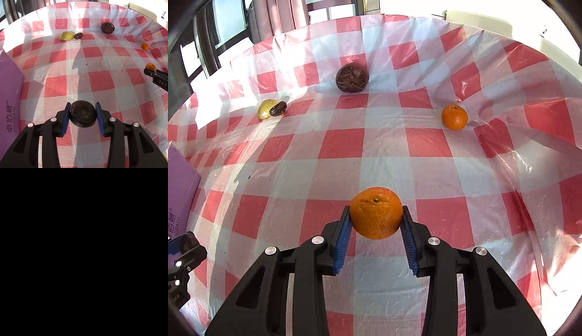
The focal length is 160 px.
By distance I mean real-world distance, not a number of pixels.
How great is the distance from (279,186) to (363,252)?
0.415ft

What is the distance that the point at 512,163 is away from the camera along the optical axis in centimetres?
14.5

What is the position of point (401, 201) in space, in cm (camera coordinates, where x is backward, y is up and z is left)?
(-15.4, -2.9, -2.6)

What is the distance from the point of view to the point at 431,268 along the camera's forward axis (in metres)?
0.061

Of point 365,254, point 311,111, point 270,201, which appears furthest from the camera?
point 311,111

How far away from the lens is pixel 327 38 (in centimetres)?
22.8

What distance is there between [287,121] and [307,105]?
0.053 metres

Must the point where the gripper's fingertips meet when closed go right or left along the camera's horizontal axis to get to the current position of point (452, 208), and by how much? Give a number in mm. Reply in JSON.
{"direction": "right", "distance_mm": 77}

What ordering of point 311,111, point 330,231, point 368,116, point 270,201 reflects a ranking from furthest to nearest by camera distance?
point 311,111, point 368,116, point 270,201, point 330,231

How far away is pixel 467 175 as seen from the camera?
0.168 metres

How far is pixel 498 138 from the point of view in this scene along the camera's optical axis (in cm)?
16.8

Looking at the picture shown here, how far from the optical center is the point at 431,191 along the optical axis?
0.158m

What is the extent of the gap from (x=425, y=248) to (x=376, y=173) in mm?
112

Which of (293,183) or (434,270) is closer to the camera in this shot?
(434,270)

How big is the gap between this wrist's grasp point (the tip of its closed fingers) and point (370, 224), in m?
0.036

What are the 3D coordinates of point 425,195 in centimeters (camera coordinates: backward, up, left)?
(-15.7, -2.4, -5.1)

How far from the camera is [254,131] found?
0.247 metres

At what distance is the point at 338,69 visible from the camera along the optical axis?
0.283 m

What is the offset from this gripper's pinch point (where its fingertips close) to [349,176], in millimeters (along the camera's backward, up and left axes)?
(-45, 31, 30)

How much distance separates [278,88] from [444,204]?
410 millimetres

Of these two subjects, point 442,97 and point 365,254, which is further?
point 442,97

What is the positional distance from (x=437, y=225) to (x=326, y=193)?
0.117 meters

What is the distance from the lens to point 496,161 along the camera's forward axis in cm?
17.2

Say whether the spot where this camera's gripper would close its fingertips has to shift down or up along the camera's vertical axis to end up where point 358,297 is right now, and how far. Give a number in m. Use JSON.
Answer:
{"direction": "down", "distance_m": 0.069}

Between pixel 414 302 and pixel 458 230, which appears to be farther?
pixel 458 230

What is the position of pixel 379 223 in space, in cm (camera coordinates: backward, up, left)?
(-9.2, -3.1, -0.2)

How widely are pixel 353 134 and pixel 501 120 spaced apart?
20.7 centimetres
